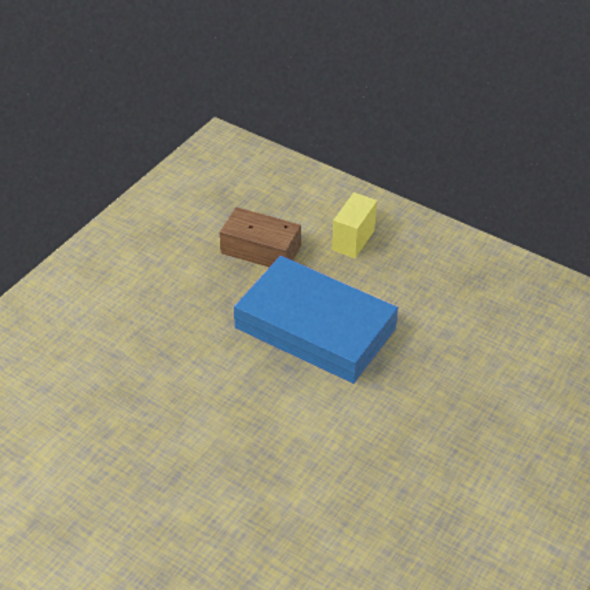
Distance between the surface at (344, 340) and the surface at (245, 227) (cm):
18.4 cm
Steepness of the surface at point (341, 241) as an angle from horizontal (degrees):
90 degrees
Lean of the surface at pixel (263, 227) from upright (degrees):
90 degrees
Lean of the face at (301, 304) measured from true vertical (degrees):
90 degrees
